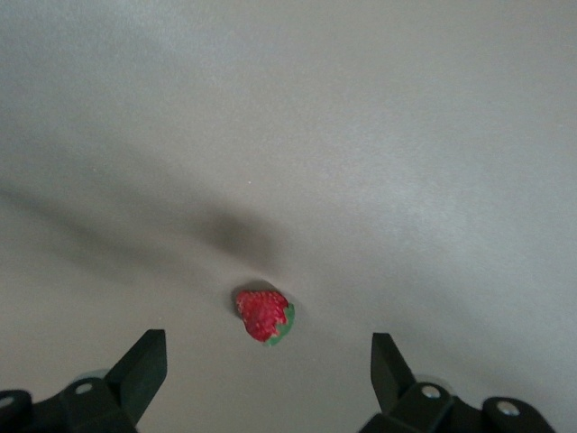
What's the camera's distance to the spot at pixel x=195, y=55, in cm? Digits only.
17.8
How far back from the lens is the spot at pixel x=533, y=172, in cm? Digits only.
22.4
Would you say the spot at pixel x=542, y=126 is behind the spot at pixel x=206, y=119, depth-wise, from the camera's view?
yes
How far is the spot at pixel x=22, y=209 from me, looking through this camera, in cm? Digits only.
18.5
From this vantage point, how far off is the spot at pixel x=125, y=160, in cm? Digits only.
18.6
